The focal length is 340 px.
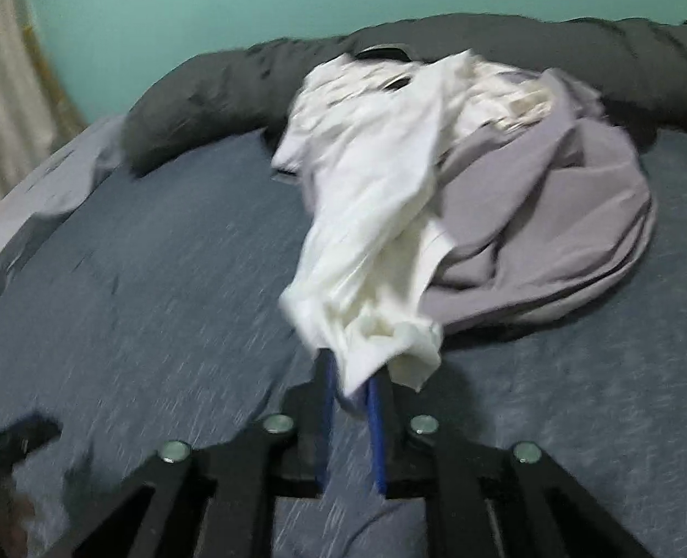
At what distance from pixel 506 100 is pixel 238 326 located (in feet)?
1.319

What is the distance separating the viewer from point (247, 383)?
0.274 metres

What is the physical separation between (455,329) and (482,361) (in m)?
0.037

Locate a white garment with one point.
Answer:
[377, 224]

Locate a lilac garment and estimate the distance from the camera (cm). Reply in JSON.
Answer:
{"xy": [541, 224], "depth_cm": 26.5}

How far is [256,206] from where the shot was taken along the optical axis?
1.567 ft

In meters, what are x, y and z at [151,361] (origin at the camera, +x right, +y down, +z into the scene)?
(-0.210, 0.091, 0.318)

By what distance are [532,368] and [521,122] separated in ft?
0.839

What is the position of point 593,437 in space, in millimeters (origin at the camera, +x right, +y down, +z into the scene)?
(172, 111, 166)

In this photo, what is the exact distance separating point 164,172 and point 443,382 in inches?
31.52

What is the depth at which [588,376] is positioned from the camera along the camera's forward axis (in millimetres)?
196

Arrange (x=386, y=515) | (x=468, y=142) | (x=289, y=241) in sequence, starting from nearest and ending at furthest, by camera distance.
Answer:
1. (x=386, y=515)
2. (x=468, y=142)
3. (x=289, y=241)

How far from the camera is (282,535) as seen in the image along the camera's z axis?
180mm

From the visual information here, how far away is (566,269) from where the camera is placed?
23.0cm

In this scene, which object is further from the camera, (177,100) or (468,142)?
(177,100)

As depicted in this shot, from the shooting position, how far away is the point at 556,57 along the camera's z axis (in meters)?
0.409

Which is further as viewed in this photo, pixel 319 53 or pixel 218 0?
pixel 218 0

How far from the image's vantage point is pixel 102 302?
422 millimetres

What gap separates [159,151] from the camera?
0.737 meters
